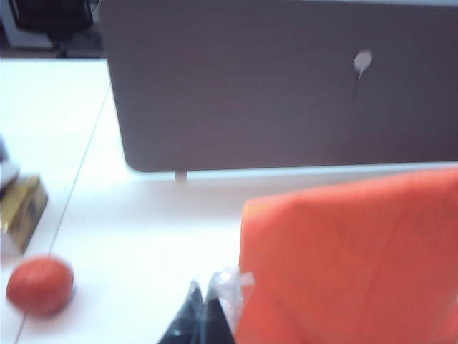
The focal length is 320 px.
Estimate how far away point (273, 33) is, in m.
0.500
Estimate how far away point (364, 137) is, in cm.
65.3
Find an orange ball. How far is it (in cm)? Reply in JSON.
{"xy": [40, 283], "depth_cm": 38.1}
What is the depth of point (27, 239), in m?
0.505
